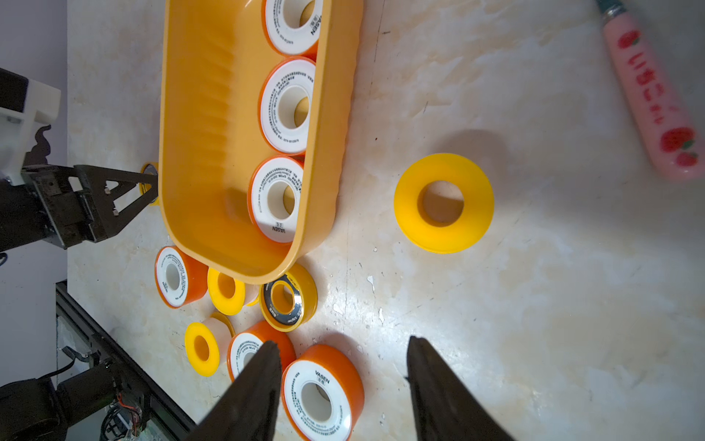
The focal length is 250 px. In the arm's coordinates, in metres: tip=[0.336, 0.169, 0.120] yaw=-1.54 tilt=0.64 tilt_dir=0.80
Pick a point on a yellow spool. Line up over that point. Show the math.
Yellow spool: at (439, 237)
Where the gripper would land: (411, 281)
Error right in the picture ≈ 0.023 m
Error up in the picture ≈ 0.035 m
Picture right, in the arm's axes = (cos(yaw), sin(yaw)) = (cos(-1.54), sin(-1.54)) = (0.031, -1.000)
Picture up, in the arm's axes = (-sin(yaw), cos(yaw)) = (1.000, 0.031)
Move = error right × picture right + error up × picture up = 0.023 × (0.031, -1.000) + 0.035 × (1.000, 0.031) = (0.036, -0.022) m
Goal = tip + move = (0.336, 0.169) + (0.036, -0.022) = (0.372, 0.147) m
Distance to move = √(0.036² + (-0.022)²) = 0.042 m
Lined up to begin with (within 0.02 m)? 0.042 ≥ 0.02, so no
